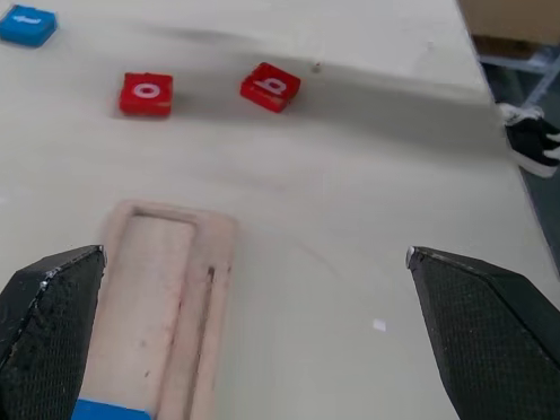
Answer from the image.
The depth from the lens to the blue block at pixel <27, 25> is 291 mm.
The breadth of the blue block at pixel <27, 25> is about 34 mm.
